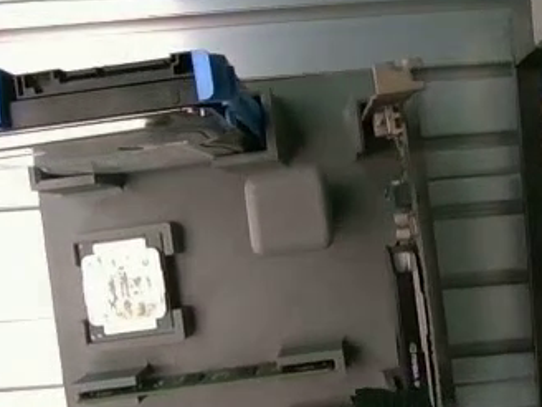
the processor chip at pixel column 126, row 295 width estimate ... 4 cm
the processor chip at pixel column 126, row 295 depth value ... 35 cm
